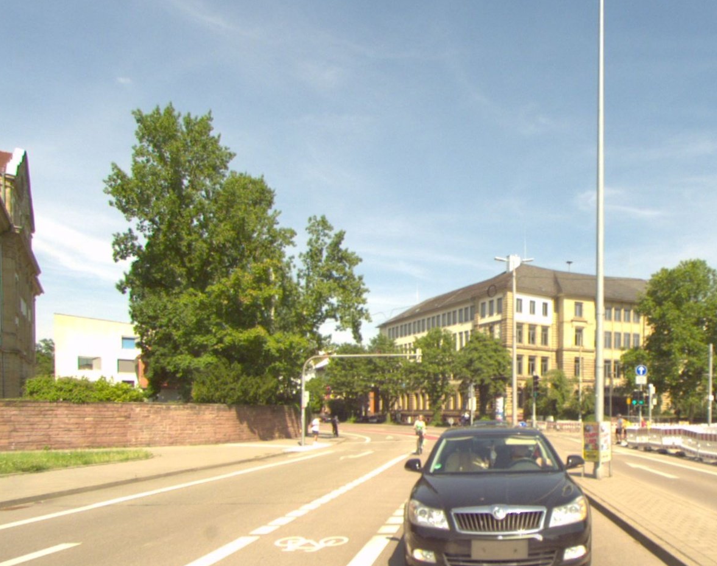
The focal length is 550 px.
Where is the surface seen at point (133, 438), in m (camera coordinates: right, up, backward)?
(-10.70, -7.78, -29.14)

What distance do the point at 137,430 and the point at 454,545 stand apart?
92.3ft

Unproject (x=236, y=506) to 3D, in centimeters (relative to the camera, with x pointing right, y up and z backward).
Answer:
(-234, -436, -1092)

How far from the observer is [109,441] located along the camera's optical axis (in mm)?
28377

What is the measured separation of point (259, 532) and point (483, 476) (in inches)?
161

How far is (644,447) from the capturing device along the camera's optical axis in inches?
957

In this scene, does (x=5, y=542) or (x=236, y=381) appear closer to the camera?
(x=5, y=542)

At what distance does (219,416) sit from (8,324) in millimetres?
22981

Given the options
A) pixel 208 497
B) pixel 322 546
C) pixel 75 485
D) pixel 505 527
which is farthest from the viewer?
pixel 75 485

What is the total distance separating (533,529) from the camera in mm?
4172

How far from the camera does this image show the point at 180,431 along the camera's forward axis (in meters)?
31.1

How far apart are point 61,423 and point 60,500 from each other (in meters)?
15.9

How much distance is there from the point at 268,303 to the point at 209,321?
13.2ft

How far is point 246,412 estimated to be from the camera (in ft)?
115

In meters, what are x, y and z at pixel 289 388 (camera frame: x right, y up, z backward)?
(-4.58, -7.49, -40.66)

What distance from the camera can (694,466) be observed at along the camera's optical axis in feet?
52.8

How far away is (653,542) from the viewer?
18.2 ft

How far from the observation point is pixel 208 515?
33.2 feet

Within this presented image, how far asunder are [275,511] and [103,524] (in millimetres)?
2712

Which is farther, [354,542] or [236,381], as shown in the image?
[236,381]

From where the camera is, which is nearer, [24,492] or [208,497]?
[208,497]

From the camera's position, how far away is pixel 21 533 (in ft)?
30.8

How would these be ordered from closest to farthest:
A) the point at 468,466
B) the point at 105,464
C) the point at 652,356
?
1. the point at 468,466
2. the point at 105,464
3. the point at 652,356
